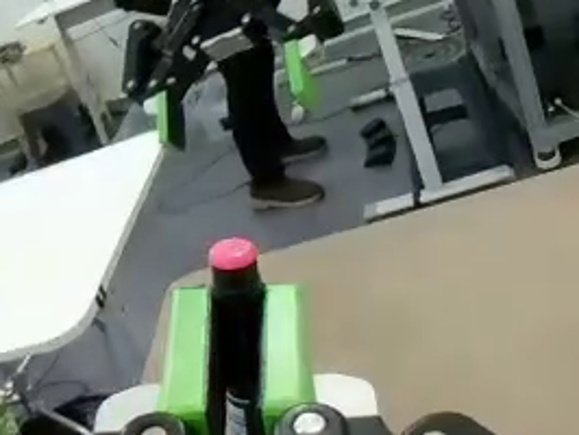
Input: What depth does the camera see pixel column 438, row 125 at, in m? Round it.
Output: 2.95m
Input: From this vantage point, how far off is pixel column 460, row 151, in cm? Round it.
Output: 275cm
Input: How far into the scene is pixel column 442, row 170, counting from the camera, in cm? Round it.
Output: 270cm
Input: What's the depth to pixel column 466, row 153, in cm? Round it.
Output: 274cm
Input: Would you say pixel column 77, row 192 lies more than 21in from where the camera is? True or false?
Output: true
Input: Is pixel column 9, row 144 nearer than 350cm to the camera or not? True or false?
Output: false
